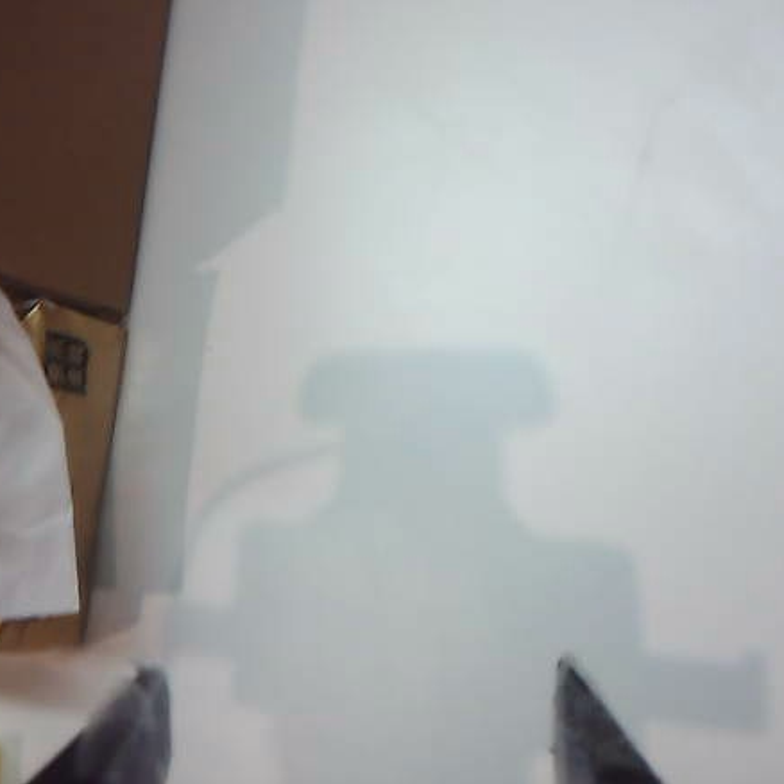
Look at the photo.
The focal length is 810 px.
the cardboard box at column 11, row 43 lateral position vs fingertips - 15.5 centimeters to the left
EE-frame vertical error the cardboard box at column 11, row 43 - 2.1 centimeters up
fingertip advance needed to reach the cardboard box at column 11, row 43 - 25.2 centimeters
